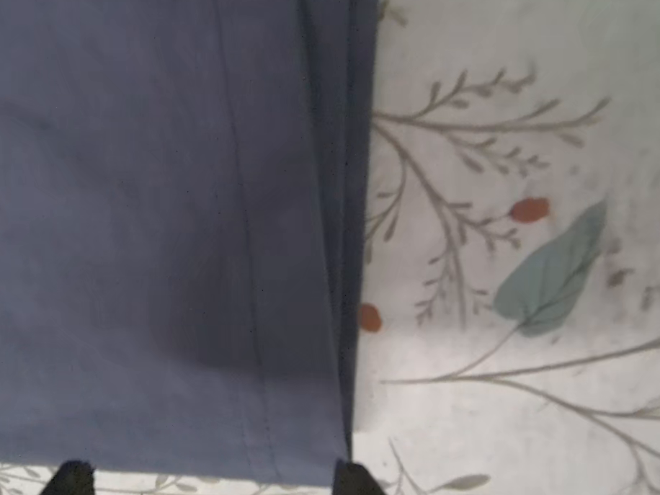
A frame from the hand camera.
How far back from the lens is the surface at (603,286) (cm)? Looks like 13 centimeters.
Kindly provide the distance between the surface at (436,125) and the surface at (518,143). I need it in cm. Estimated: 2 centimeters.
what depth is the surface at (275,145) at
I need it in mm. Maybe 114 millimeters.
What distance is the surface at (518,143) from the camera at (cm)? It's roughly 12 centimeters from the lens.
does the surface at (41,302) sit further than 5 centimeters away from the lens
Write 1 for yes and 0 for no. 1
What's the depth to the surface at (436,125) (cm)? 12 centimeters from the camera.
